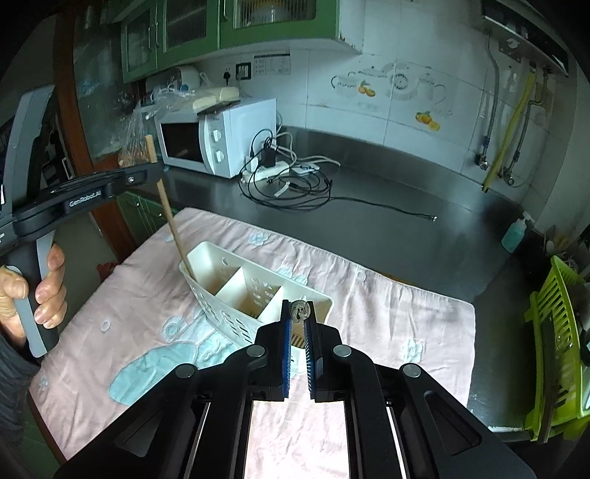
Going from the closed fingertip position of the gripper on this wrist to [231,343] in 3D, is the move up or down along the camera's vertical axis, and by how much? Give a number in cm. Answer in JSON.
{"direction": "down", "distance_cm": 11.6}

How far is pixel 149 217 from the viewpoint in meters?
0.847

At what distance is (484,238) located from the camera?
1.932 ft

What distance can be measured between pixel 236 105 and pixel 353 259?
60.3 cm

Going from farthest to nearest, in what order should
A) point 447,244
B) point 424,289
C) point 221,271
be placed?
point 447,244 > point 424,289 > point 221,271

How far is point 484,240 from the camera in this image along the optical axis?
22.86 inches

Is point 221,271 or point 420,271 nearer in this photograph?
point 221,271

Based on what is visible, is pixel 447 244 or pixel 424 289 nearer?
pixel 424 289

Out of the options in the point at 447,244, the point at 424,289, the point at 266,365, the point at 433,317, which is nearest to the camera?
the point at 266,365

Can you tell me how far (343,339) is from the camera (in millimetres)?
352

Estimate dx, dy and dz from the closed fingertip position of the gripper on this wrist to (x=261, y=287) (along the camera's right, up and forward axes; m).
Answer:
(-0.044, -0.012, 0.168)

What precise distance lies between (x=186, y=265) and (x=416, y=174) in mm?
845

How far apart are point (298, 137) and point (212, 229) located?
0.596m

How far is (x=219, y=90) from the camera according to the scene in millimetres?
715

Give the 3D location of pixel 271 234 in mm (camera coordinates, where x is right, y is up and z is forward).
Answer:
(-54, 38, 530)

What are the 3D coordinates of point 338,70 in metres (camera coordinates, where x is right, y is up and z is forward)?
(0.164, 0.670, 0.637)

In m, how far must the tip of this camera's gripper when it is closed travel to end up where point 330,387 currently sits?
0.065

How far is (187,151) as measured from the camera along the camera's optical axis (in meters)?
0.754

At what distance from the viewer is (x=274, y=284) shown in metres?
0.280

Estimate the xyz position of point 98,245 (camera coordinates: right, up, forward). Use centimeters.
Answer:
(-167.9, 4.1, 141.0)

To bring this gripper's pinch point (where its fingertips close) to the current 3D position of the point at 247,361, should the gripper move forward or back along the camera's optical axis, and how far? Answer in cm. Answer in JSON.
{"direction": "back", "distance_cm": 5.7}

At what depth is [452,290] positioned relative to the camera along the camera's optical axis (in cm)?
43.9

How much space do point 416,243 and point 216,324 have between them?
521mm

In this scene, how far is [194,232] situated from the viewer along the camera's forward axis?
529mm

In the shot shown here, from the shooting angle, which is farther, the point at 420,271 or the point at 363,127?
the point at 363,127

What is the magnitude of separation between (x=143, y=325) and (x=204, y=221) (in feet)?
1.026

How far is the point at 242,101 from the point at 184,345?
778 millimetres
